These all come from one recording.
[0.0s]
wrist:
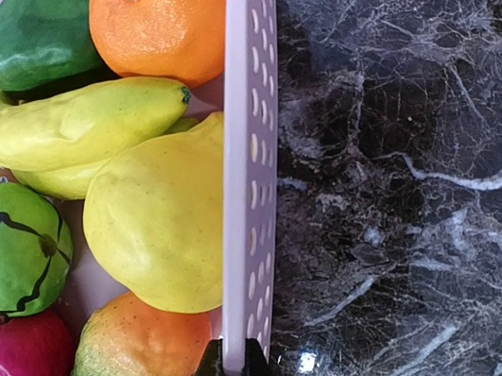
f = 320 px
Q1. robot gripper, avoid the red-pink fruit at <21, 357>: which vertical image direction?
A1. up

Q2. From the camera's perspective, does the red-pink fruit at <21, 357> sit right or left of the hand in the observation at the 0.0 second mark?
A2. left

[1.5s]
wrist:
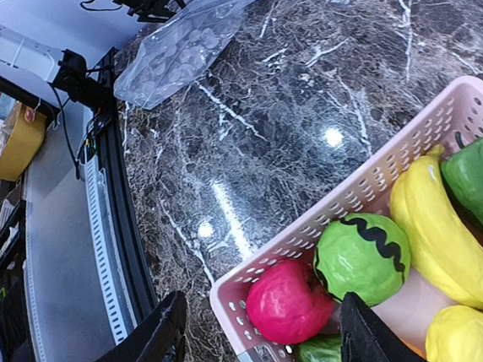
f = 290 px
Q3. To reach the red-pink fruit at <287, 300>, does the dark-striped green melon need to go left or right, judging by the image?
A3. left

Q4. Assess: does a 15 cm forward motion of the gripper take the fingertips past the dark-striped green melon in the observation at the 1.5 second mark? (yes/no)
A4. Yes

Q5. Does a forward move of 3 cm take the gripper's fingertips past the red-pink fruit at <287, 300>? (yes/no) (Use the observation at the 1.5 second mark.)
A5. No

